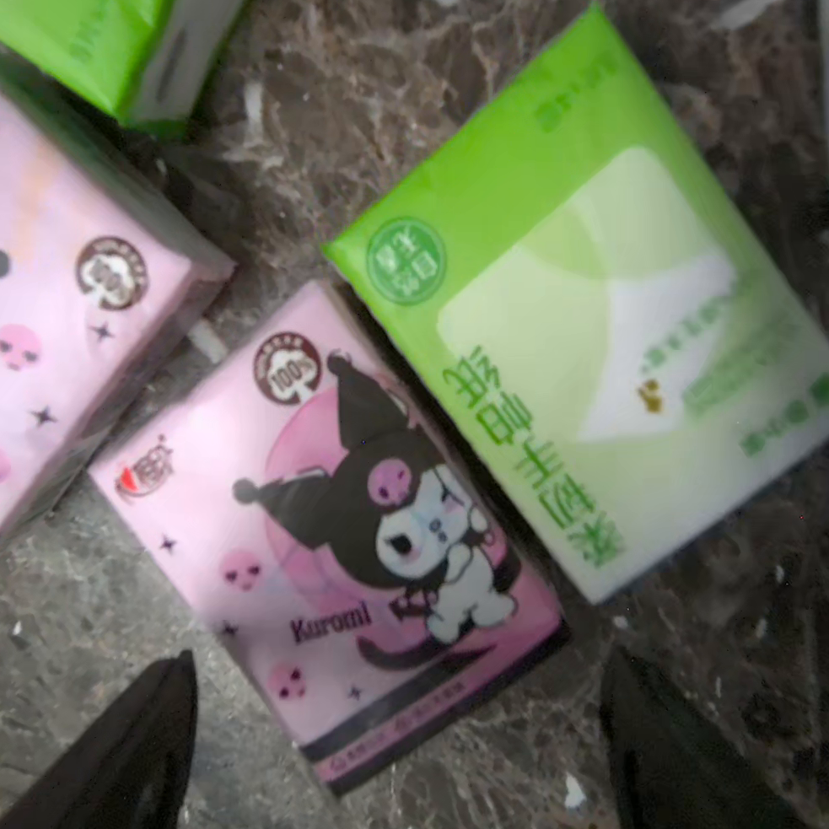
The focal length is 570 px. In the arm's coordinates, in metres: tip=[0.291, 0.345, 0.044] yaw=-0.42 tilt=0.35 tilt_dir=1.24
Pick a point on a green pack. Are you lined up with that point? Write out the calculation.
Green pack: at (597, 301)
Going straight down, the gripper lands at: (396, 669)
Gap right in the image ~ 0.029 m
Gap up in the image ~ 0.059 m
Image right, in the arm's axes = (cos(yaw), sin(yaw)) = (cos(-0.42), sin(-0.42)) = (0.913, -0.408)
Image up, in the arm's axes = (-sin(yaw), cos(yaw)) = (0.408, 0.913)
Move = gap right * image right + gap up * image up = 0.029 * (0.913, -0.408) + 0.059 * (0.408, 0.913) = (0.051, 0.042) m
Goal = tip + move = (0.291, 0.345) + (0.051, 0.042) = (0.342, 0.387) m
Length of the move = sqrt(0.051**2 + 0.042**2) = 0.066 m
Lined up (within 0.02 m)? 0.066 >= 0.02, so no
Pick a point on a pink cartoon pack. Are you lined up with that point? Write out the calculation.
Pink cartoon pack: at (328, 540)
Going straight down, the gripper lands at: (396, 669)
Gap right in the image ~ -0.012 m
Gap up in the image ~ 0.022 m
Image right, in the arm's axes = (cos(yaw), sin(yaw)) = (cos(-0.42), sin(-0.42)) = (0.913, -0.408)
Image up, in the arm's axes = (-sin(yaw), cos(yaw)) = (0.408, 0.913)
Move = gap right * image right + gap up * image up = -0.012 * (0.913, -0.408) + 0.022 * (0.408, 0.913) = (-0.002, 0.025) m
Goal = tip + move = (0.291, 0.345) + (-0.002, 0.025) = (0.289, 0.370) m
Length of the move = sqrt((-0.002)**2 + 0.025**2) = 0.025 m
Lined up (within 0.02 m)? 0.025 >= 0.02, so no
